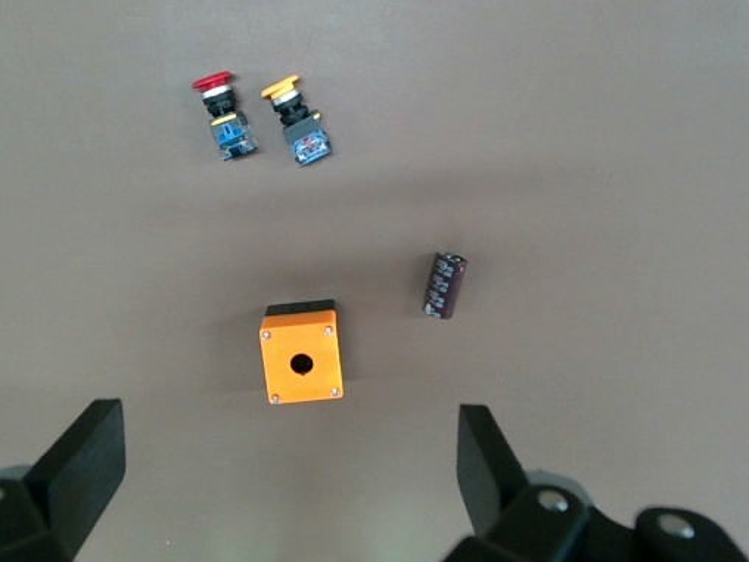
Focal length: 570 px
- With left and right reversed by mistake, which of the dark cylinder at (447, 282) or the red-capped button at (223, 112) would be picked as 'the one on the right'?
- the red-capped button
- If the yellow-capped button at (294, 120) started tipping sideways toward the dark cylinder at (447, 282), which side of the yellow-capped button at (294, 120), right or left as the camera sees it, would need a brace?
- right
